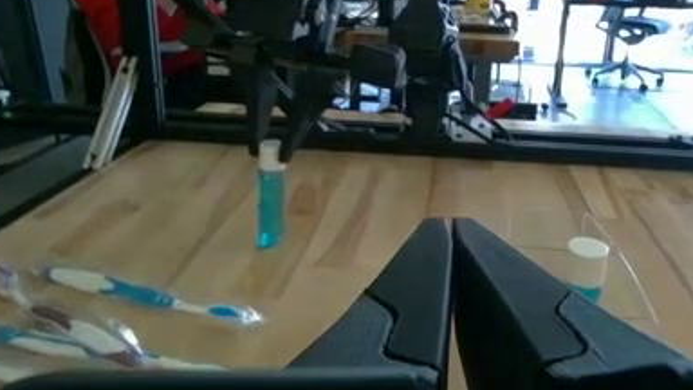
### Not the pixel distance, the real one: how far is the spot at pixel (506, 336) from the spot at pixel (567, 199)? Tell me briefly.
Just about 57.8 centimetres.

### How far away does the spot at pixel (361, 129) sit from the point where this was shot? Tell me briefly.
About 75.6 centimetres from the camera.

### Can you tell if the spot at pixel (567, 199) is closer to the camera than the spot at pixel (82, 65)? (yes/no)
Yes.

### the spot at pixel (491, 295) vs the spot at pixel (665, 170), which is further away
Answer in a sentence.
The farther one is the spot at pixel (665, 170).

